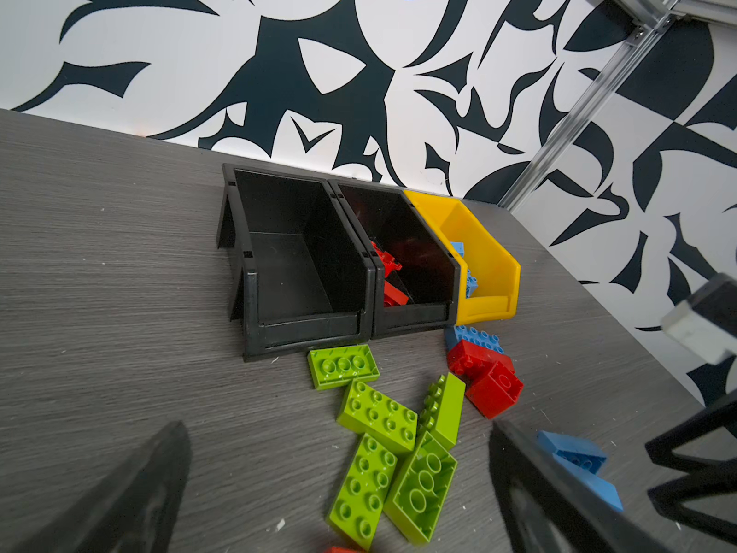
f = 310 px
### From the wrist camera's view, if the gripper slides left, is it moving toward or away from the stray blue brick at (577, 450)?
away from

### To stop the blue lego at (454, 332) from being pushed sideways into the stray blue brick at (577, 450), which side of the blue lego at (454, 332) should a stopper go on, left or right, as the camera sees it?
right

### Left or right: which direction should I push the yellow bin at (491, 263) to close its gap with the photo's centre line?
left

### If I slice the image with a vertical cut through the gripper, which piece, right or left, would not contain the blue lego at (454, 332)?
left

